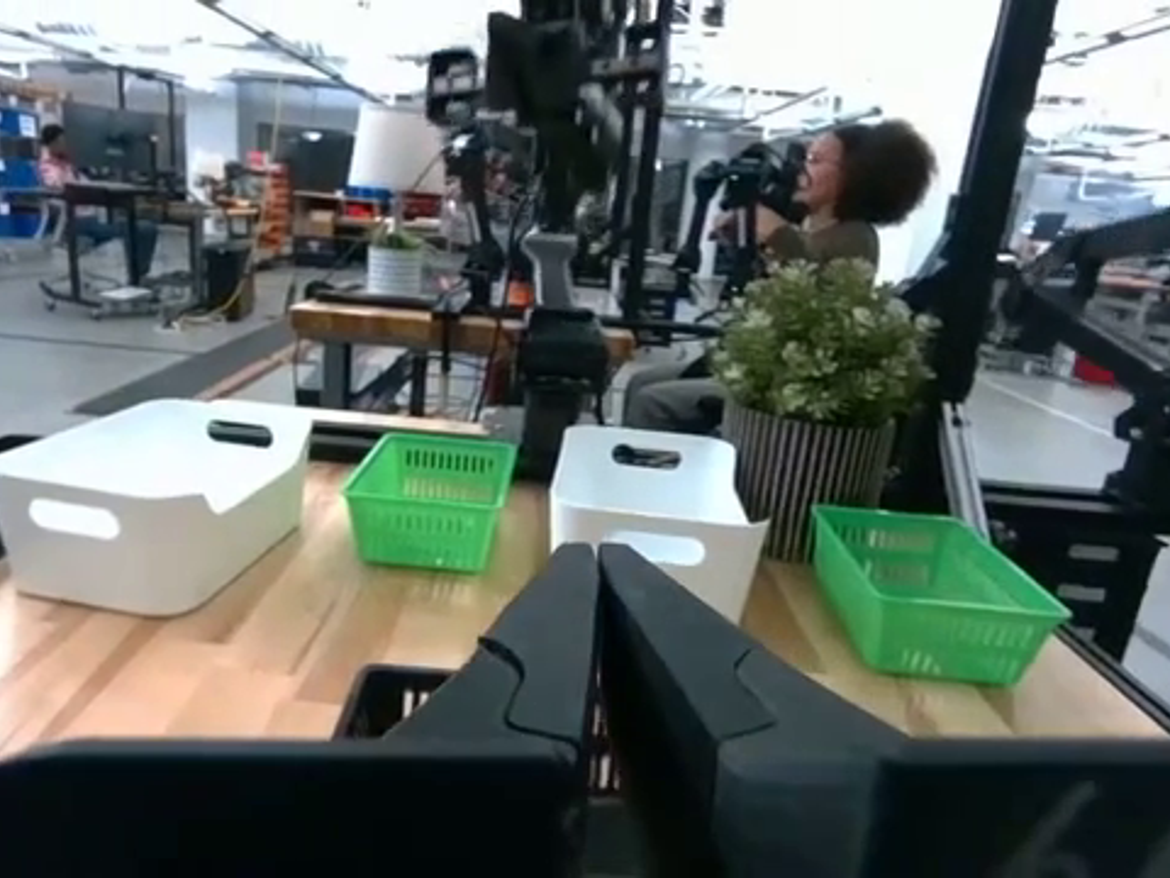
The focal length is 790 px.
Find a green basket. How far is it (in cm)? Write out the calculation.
Location: (944, 608)
Edges: (821, 584), (1068, 612)
Size in the image = sqrt((1068 - 821)^2 + (612 - 584)^2) = 249 px
Real size: about 15.0 cm
Distance = focal length * real size / size in the image = 790 * 15.0 / 249 = 47.6 cm
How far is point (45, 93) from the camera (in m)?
4.566
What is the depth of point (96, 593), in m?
0.474
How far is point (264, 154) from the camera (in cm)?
476.0
